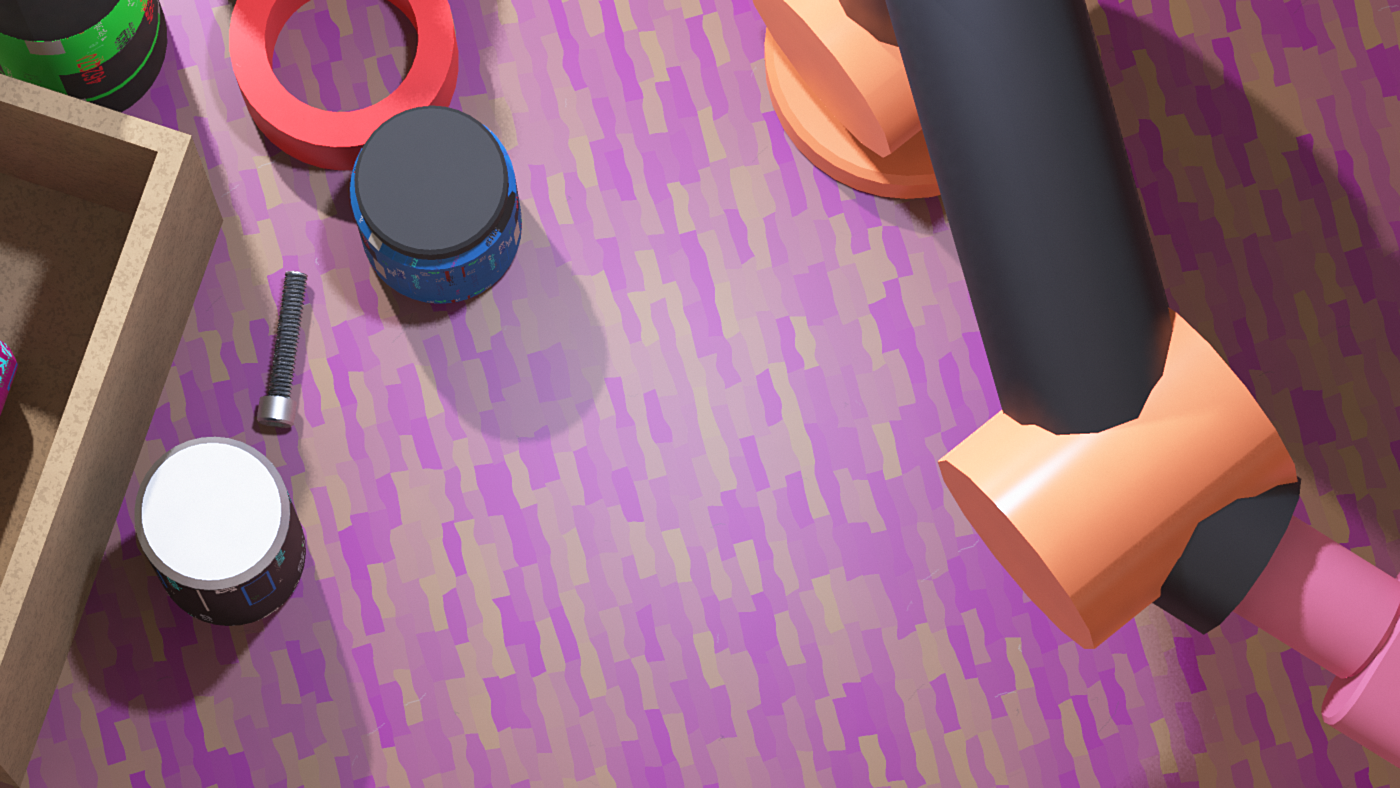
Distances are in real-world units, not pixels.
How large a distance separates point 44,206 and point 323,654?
0.874 feet

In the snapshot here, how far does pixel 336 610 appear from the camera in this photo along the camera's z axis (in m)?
2.940

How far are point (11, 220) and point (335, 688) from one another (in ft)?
0.941

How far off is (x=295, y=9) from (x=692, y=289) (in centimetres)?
24.5

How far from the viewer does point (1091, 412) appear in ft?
8.558

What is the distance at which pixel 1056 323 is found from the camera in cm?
259.7

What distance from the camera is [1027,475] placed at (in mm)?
2611

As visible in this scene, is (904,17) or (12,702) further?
(12,702)

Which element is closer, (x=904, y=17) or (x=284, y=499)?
(x=904, y=17)

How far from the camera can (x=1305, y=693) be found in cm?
292.6

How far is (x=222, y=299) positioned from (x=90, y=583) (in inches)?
6.19

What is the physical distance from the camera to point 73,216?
9.775 feet

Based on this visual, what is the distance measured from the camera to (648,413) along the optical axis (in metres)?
2.959

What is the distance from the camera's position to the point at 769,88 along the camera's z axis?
2977 mm

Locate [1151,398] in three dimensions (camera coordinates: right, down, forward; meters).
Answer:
(0.197, 0.002, 2.614)

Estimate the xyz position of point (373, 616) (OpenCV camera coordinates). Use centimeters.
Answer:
(-16.0, 10.9, 293.9)
